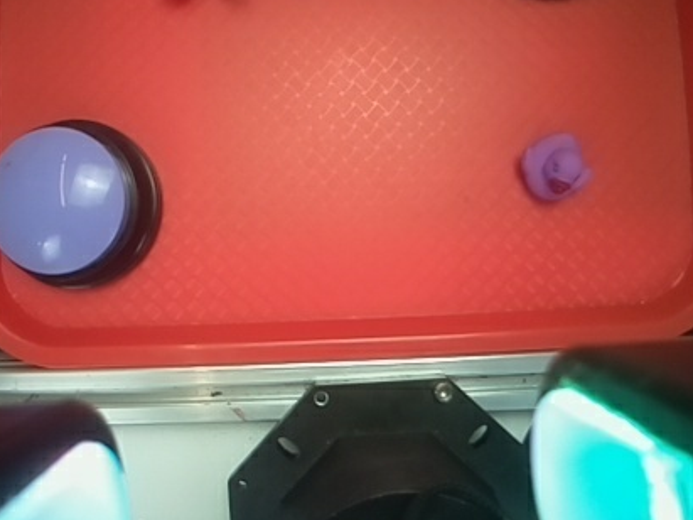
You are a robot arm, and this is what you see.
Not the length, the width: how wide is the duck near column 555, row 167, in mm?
34 mm or so.

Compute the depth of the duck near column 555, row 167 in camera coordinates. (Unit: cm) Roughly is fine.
The camera is 30 cm from the duck near column 555, row 167.

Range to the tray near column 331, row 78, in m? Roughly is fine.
Close to 0.32 m.

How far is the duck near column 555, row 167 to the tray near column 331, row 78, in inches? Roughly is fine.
About 5 in apart.

